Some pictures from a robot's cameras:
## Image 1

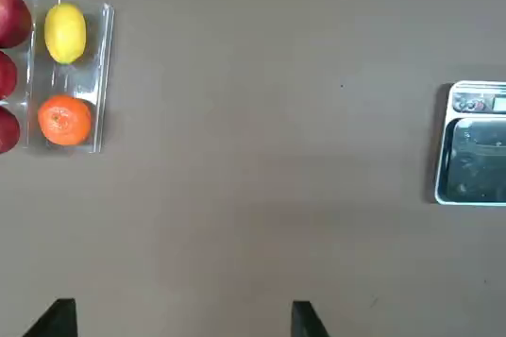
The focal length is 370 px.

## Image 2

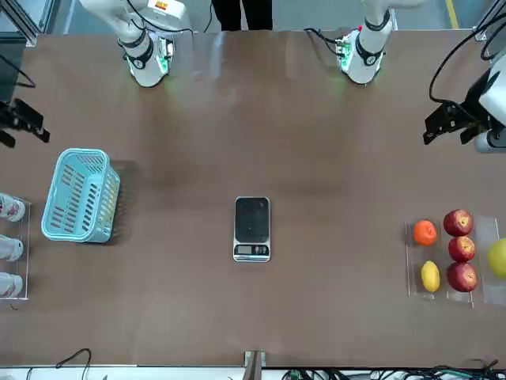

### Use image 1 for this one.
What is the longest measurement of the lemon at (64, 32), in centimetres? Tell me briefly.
Along its longest axis, the lemon at (64, 32) measures 8.2 cm.

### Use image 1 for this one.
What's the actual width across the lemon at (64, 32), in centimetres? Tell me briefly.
The lemon at (64, 32) is roughly 5.8 cm across.

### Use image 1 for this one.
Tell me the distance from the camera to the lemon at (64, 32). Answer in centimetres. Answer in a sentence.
Measured from the camera, the lemon at (64, 32) is 50.1 cm away.

